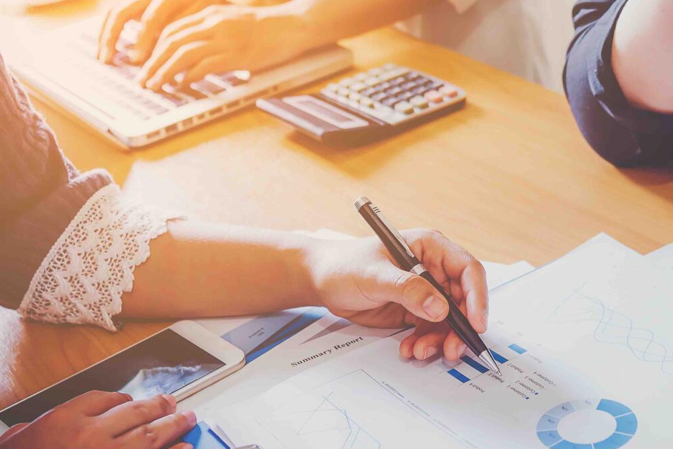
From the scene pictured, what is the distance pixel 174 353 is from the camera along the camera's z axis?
74cm

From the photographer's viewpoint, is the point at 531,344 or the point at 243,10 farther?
the point at 243,10

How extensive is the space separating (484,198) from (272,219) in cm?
22

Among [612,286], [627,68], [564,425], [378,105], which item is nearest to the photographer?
[564,425]

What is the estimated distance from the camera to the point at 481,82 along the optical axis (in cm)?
117

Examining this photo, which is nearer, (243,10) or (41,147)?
(41,147)

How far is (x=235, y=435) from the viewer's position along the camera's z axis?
25.0 inches

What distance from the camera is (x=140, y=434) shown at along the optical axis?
0.62m

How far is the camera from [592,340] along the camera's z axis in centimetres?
67

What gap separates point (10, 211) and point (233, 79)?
0.45 metres

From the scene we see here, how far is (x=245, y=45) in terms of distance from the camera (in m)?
1.22

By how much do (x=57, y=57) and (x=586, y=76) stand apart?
2.73 feet

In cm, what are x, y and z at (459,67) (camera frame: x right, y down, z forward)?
(18, -23, 123)

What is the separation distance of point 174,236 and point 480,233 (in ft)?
0.96

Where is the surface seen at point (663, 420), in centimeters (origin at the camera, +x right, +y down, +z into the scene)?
(22, 13, 58)

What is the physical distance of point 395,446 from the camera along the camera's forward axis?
60 centimetres

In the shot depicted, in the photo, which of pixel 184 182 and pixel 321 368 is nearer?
pixel 321 368

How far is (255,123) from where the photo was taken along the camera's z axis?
1.13 meters

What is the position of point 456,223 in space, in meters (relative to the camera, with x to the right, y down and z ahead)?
(0.12, 0.00, 0.87)

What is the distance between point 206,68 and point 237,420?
66cm

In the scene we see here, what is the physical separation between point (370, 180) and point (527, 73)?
0.66 metres

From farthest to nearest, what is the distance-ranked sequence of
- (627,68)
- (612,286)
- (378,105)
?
(378,105), (627,68), (612,286)

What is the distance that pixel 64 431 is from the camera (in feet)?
2.03
